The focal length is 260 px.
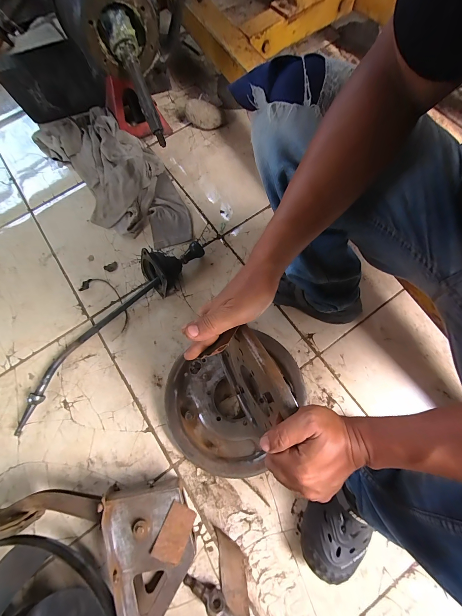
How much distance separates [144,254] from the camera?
1.943ft

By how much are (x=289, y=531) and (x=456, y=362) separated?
445 mm

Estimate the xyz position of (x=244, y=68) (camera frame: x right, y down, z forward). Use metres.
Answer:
(0.033, -0.598, 0.637)

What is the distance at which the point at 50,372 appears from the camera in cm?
57.6

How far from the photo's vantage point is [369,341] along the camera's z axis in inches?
23.78

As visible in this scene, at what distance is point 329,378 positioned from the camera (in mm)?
587

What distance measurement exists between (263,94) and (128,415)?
619mm

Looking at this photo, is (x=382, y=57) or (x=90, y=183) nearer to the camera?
(x=382, y=57)

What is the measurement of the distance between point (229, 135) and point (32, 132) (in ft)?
1.978

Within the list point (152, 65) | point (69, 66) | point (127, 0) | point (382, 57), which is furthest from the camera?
point (69, 66)

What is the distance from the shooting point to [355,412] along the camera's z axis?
1.820 ft

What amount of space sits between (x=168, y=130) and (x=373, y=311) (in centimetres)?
79.5

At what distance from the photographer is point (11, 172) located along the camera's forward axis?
2.468 ft

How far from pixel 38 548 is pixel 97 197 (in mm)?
776

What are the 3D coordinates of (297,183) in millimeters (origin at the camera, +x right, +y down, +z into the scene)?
(71, -132, 270)

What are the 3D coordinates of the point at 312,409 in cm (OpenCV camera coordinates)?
(8.4, 10.5, 26.3)

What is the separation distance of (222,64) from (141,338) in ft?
2.376

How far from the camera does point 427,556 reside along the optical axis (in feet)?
0.947

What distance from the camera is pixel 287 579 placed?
481 mm

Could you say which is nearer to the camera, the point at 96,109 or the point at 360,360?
the point at 360,360

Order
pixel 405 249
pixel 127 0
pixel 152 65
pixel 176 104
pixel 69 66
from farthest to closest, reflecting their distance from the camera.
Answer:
pixel 176 104 > pixel 69 66 > pixel 152 65 > pixel 127 0 > pixel 405 249

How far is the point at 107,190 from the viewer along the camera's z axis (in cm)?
70.1

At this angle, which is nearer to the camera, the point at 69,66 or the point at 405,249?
the point at 405,249
